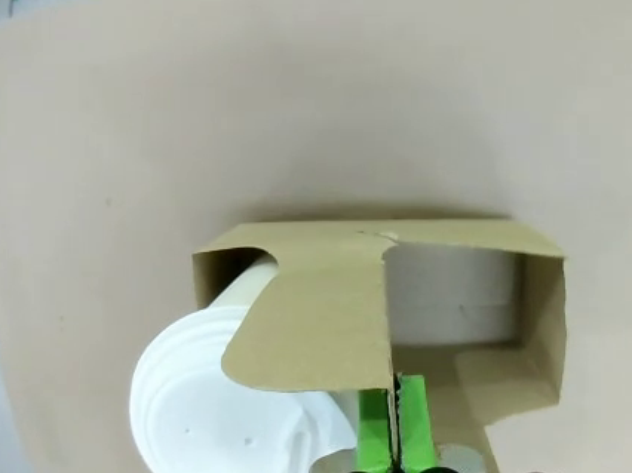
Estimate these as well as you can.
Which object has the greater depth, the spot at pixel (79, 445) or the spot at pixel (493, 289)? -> the spot at pixel (79, 445)
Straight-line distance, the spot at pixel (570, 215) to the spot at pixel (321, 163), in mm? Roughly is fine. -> around 166 mm
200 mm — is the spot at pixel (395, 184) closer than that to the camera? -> no
